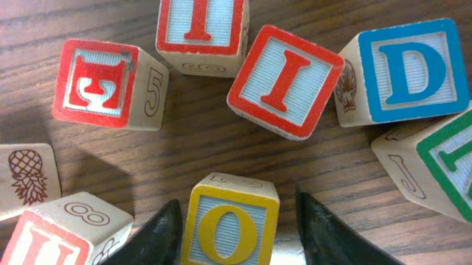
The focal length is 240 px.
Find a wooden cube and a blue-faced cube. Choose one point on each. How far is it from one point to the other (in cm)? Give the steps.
Wooden cube: pixel (233, 206), depth ≈ 7.8 cm
Blue-faced cube: pixel (402, 84), depth ≈ 7.5 cm
Difference across the image ≈ 6.6 cm
Depth difference = 7.8 − 7.5 = 0.3 cm
Straight-line distance = √(difference across the image² + depth difference²) = √(6.6² + 0.3²) = 6.6 cm
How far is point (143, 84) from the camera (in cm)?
9.0
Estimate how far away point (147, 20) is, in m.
0.12
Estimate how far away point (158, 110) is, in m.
0.11
